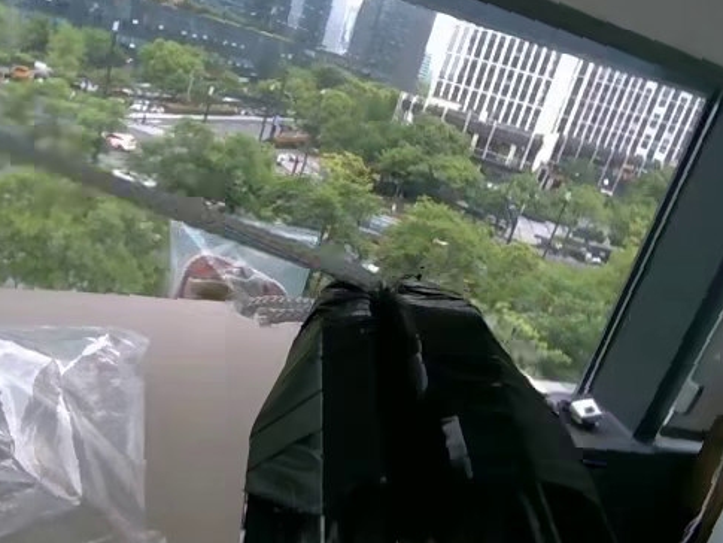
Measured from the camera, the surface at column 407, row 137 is 101 cm away.
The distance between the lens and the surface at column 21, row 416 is 30 cm.
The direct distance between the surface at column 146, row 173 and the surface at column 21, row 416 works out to 68 cm.
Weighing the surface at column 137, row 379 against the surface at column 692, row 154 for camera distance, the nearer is the surface at column 137, row 379.
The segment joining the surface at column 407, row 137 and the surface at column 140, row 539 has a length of 82 cm.
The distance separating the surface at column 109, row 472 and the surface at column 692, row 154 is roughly 113 cm.
